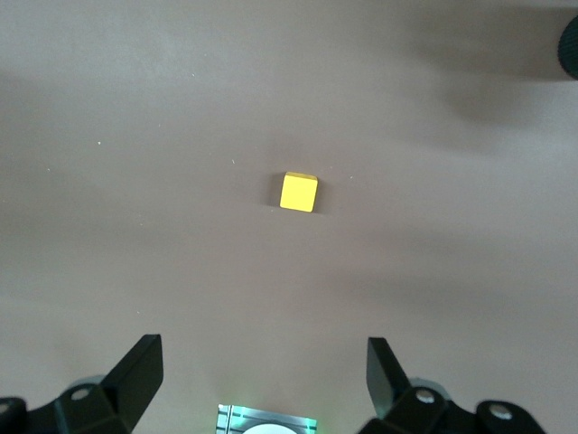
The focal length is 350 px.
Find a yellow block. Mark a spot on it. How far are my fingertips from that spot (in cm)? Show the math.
Where the fingertips would meet: at (268, 345), depth: about 16.4 cm
Yellow block: at (300, 185), depth: about 52.3 cm
Forward = object depth - fingertip depth = 52.3 - 16.4 = 35.9 cm
Right of the fingertips: about 2.4 cm
Down from the fingertips: about -10.8 cm
Total distance = sqrt(forward^2 + right^2 + down^2) = sqrt(35.9^2 + 2.4^2 + (-10.8)^2) = 37.6 cm
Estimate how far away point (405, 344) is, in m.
0.640
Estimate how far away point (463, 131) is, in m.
0.540
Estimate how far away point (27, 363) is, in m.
0.682
